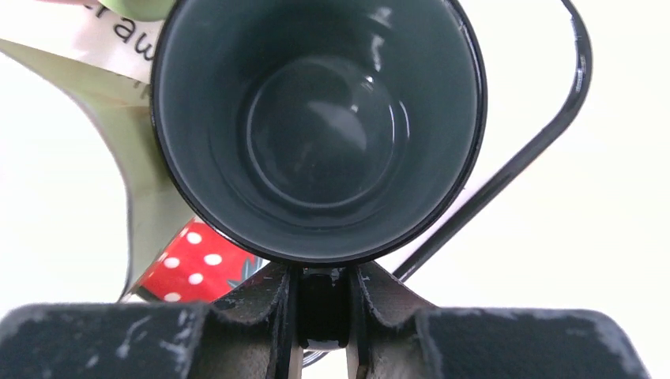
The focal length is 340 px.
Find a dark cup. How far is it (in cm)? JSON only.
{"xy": [319, 100], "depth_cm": 14.1}
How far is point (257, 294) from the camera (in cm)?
8.1
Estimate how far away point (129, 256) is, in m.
0.081
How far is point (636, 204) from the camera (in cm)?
21.3
